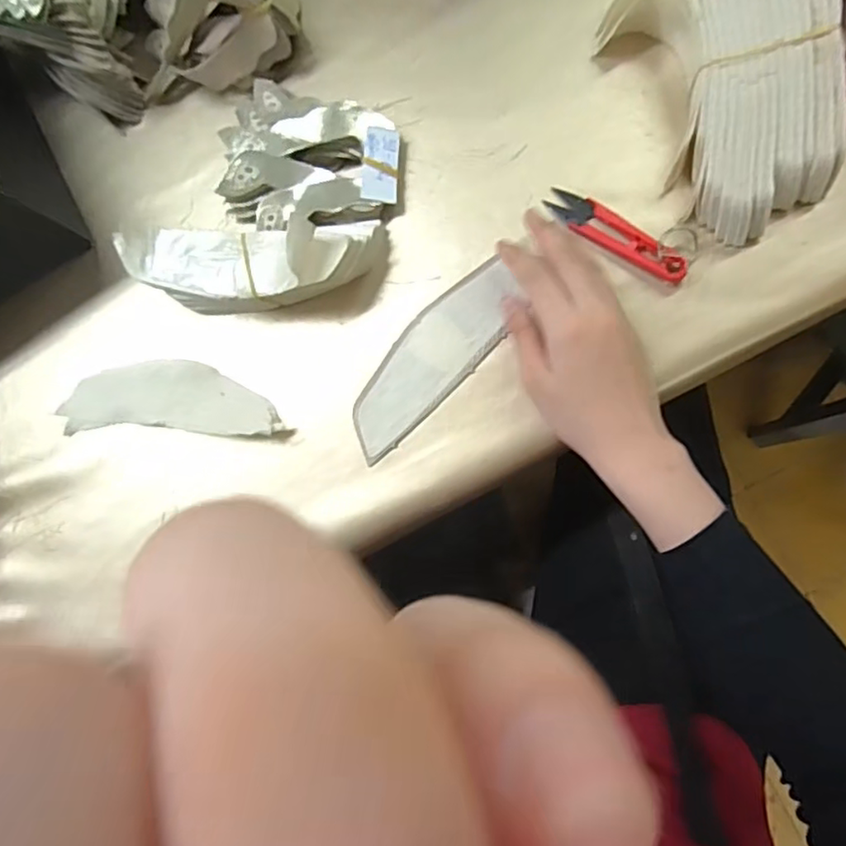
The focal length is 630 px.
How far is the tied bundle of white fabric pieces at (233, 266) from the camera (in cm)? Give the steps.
Endpoints: (124, 267), (387, 251)
Actual size ~ 17.4 cm
Apparent size = sqrt((387 - 124)**2 + (267 - 251)**2) = 263 px
Depth = focal length * actual size / apparent size = 630 * 17.4 / 263 = 41.7 cm
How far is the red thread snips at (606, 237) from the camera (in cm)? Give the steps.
Endpoints: (550, 189), (686, 274)
Actual size ~ 10.5 cm
Apparent size = sqrt((686 - 550)**2 + (274 - 189)**2) = 160 px
Depth = focal length * actual size / apparent size = 630 * 10.5 / 160 = 41.3 cm
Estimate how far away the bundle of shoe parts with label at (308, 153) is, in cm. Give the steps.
Endpoints: (220, 140), (401, 140)
Actual size ~ 12.5 cm
Apparent size = 401 - 220 = 181 px
Depth = focal length * actual size / apparent size = 630 * 12.5 / 181 = 43.5 cm
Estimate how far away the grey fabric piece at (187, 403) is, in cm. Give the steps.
Endpoints: (55, 413), (280, 418)
Actual size ~ 15.6 cm
Apparent size = sqrt((280 - 55)**2 + (418 - 413)**2) = 225 px
Depth = focal length * actual size / apparent size = 630 * 15.6 / 225 = 43.7 cm
